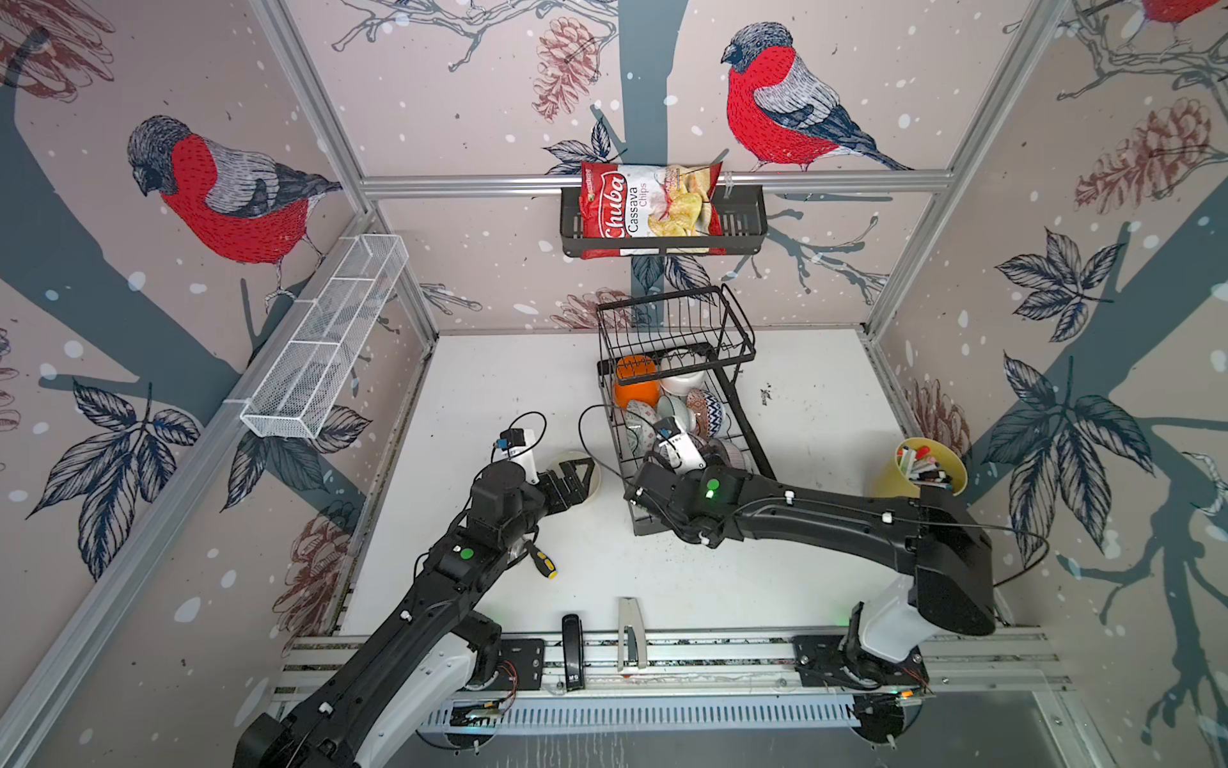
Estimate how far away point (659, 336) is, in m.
0.950
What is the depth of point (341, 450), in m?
0.915
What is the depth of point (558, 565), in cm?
84.8
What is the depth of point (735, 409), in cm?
102.9
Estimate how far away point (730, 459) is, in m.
0.857
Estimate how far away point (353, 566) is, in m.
0.904
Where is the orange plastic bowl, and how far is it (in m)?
(636, 377), 0.817 m
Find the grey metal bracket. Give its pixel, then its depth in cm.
(629, 612), 77.8 cm
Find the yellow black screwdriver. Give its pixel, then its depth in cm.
(543, 563), 83.0 cm
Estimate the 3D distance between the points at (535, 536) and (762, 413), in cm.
61.0
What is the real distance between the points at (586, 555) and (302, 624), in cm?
49.2
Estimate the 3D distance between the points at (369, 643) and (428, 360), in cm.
85.2
